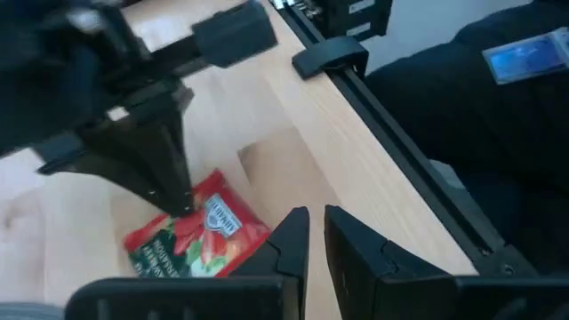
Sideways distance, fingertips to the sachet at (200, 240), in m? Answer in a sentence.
The left/right gap between the gripper fingers and the sachet at (200, 240) measures 0.064 metres left.
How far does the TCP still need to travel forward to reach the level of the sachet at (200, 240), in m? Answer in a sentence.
Moving straight along its axis, the tool tip reaches the level of the sachet at (200, 240) after 0.055 metres.
